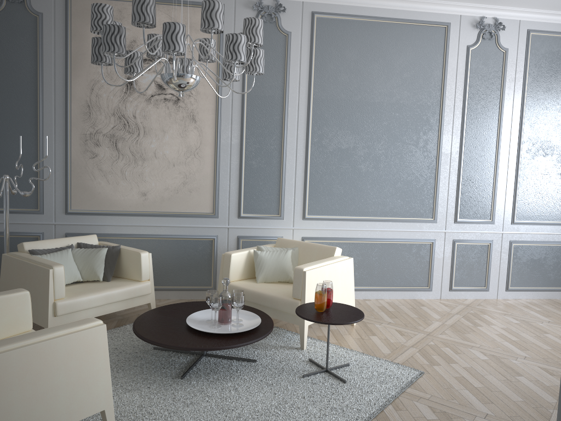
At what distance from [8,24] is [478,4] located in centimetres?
403

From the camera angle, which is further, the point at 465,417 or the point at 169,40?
the point at 465,417

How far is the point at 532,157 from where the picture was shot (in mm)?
4677

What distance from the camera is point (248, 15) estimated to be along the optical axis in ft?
13.7

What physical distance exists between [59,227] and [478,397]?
135 inches

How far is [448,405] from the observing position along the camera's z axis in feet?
8.60

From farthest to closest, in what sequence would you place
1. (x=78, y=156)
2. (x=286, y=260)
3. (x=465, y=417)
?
1. (x=78, y=156)
2. (x=286, y=260)
3. (x=465, y=417)

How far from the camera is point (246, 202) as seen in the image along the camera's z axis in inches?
171

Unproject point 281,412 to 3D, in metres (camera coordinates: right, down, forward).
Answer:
(0.01, 1.07, 2.47)

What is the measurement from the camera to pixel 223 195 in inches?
170

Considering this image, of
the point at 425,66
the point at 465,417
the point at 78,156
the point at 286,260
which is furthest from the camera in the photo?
the point at 425,66

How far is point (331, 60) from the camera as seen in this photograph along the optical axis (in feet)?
14.2

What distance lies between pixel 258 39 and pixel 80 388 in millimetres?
1943

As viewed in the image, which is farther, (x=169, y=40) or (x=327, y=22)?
(x=327, y=22)

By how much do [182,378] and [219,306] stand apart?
0.45 m

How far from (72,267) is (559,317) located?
4065 mm

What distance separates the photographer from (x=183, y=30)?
239 cm

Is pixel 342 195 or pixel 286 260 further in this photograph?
pixel 342 195

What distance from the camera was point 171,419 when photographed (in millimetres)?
2363

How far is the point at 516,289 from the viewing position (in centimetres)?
477

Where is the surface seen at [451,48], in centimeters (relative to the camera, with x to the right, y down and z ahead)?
(157, -141, 447)

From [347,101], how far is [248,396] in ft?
9.00

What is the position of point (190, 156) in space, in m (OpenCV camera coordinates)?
(-0.79, -0.40, 4.24)
